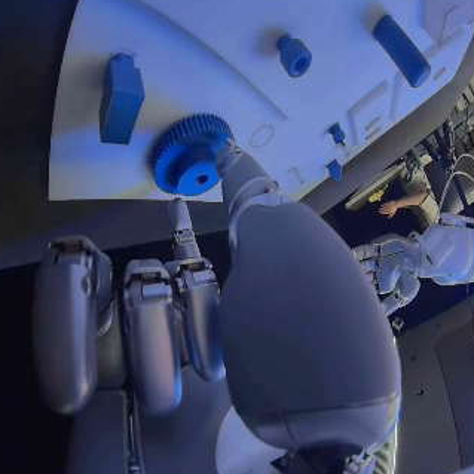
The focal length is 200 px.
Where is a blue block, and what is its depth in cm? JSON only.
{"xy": [119, 97], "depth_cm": 5.6}
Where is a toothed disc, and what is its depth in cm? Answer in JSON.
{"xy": [193, 155], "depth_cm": 11.9}
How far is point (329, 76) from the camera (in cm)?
11.1
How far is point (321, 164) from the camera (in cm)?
27.9
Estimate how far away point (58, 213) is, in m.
0.117
